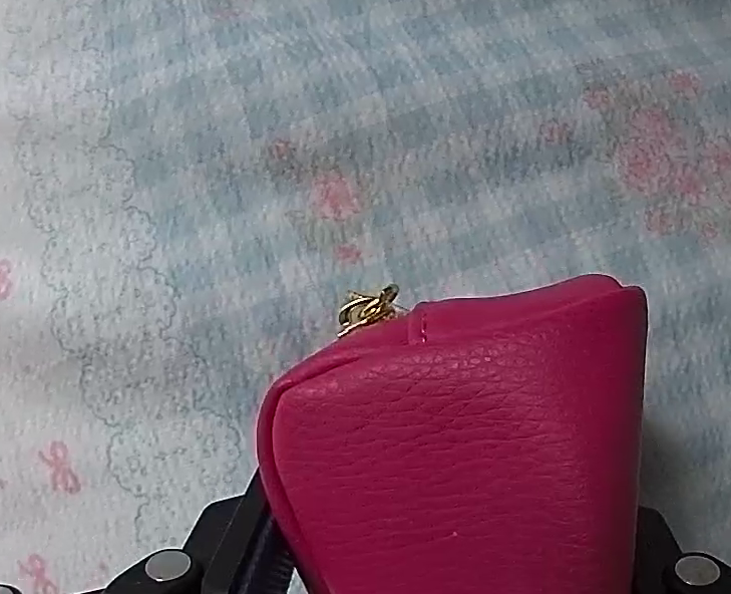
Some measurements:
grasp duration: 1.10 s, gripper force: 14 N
Q1. What distance separates the pink pouch at pixel 464,534 from the camera? Reply in plain English.
A1. Along the camera's viewing axis, the pink pouch at pixel 464,534 is 79 mm out.

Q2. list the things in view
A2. pink pouch, patterned fabric, black gripper parts

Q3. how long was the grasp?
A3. 1.10 s

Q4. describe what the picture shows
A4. A pink leather-look pouch with a gold-coloured metal piece sits between black gripper parts, above a pale blue and white checked fabric with pink flowers.

Q5. What's the range from the camera to the checked bedspread at pixel 534,32? Reply in plain English.
A5. The distance from the camera to the checked bedspread at pixel 534,32 comes out to 166 mm.

